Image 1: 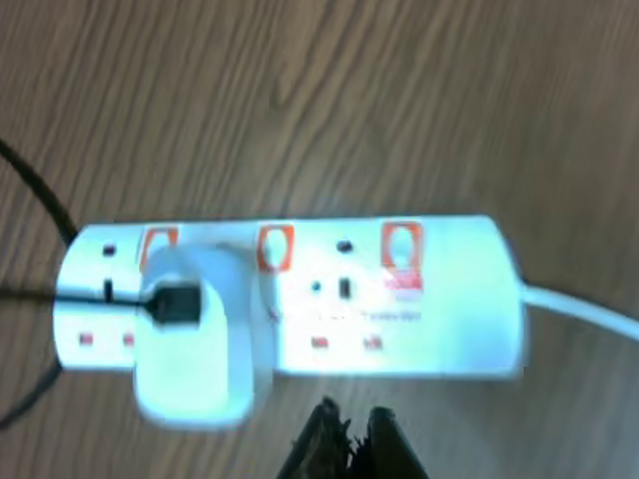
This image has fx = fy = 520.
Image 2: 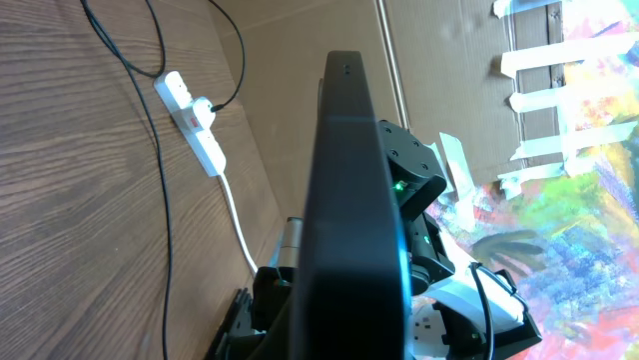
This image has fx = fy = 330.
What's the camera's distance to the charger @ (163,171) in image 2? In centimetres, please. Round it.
51
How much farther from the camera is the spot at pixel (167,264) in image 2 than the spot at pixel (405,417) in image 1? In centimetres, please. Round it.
23
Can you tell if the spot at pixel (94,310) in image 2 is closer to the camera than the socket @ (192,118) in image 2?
yes
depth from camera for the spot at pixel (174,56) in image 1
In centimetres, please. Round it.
27
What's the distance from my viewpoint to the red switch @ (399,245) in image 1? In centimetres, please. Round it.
22
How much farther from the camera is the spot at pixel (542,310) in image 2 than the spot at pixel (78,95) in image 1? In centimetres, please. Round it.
82
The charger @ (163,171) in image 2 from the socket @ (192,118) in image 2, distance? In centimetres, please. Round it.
11
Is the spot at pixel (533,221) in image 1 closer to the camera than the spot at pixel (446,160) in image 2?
yes
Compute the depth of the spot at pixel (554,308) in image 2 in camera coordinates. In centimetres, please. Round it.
110
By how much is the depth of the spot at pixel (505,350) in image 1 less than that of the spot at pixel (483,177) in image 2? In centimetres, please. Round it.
76
